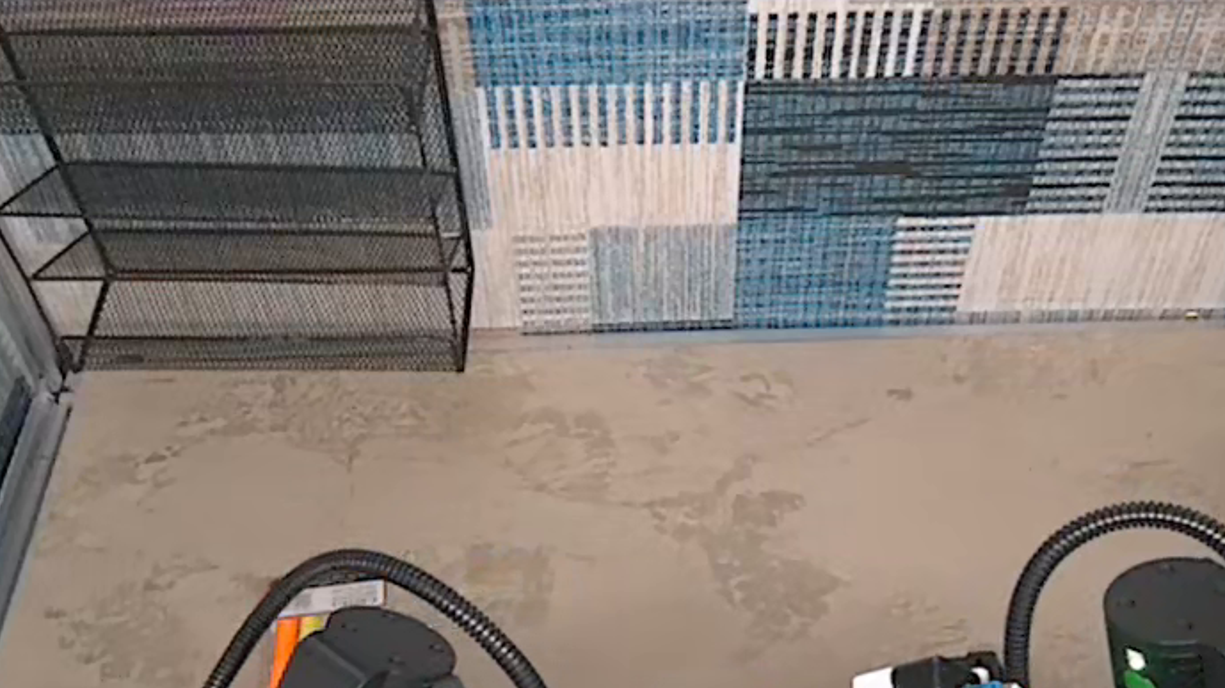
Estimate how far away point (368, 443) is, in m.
1.159
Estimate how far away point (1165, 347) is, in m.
1.228
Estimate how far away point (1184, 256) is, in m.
1.210
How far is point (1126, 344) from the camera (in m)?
1.228
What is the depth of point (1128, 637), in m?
0.547
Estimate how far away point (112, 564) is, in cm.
108.4
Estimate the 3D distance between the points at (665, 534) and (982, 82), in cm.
43.9
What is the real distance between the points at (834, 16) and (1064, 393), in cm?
39.1
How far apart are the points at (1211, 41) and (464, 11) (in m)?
0.576
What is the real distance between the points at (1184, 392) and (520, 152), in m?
0.614
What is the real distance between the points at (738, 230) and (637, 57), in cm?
19.7
